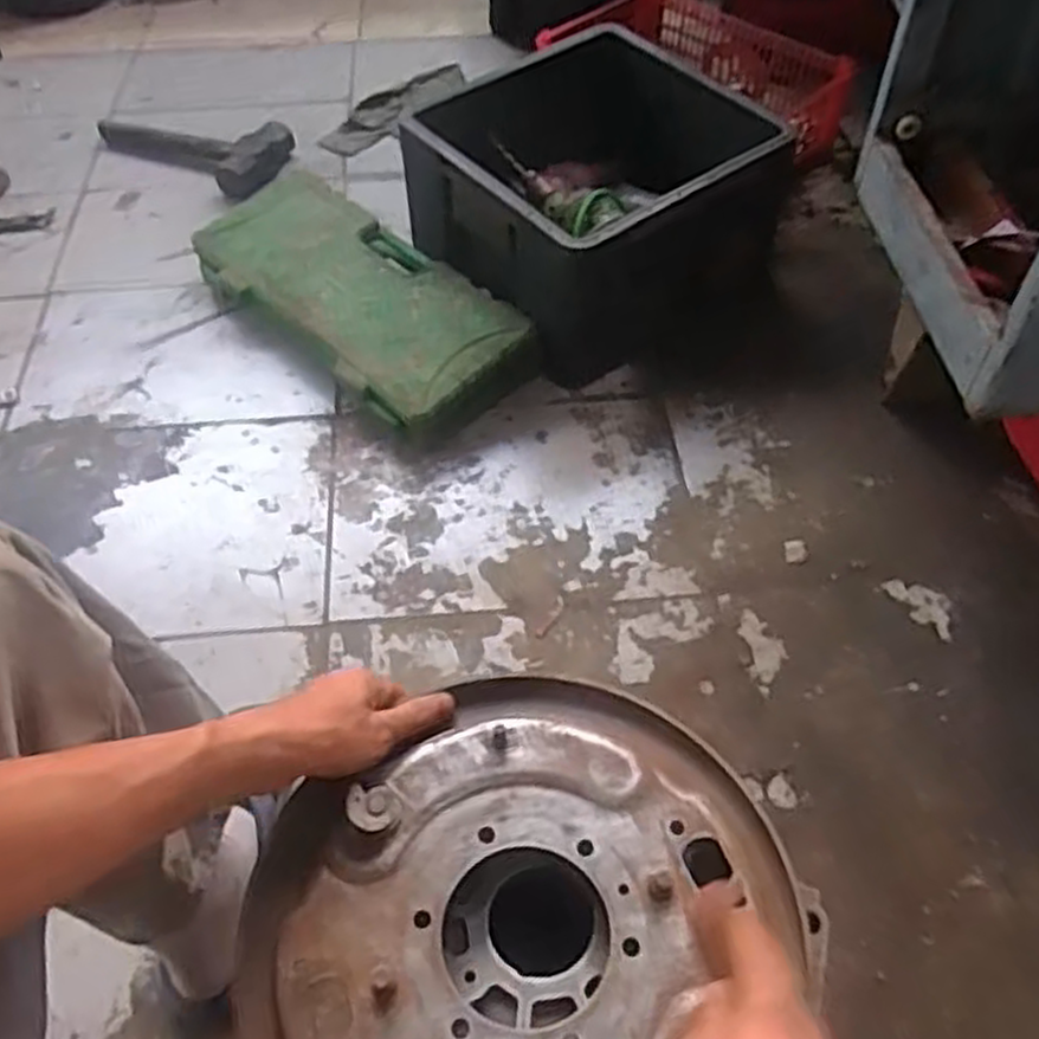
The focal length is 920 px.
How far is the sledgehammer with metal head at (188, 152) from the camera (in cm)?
149.6
